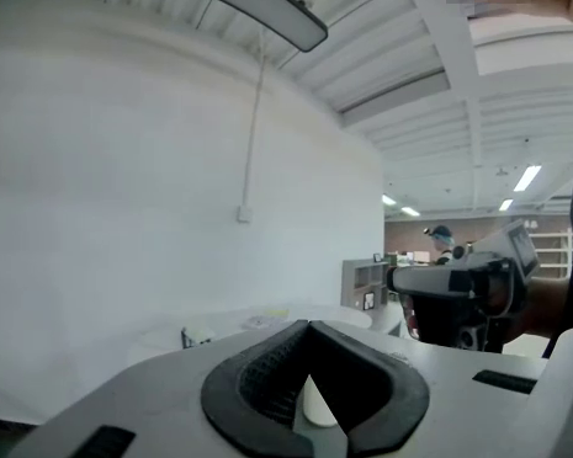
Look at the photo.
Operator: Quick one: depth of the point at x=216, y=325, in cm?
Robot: Its depth is about 84.4 centimetres.
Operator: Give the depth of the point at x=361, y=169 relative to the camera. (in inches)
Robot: It's about 77.6 inches away.
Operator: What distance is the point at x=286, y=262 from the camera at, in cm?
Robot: It's 130.7 centimetres away.
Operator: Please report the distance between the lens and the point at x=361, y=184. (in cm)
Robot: Looks like 195.3 centimetres.
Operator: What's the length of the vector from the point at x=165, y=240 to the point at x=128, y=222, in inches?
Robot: Around 8.0 inches, point to point.
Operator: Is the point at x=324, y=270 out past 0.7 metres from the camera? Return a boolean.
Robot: true
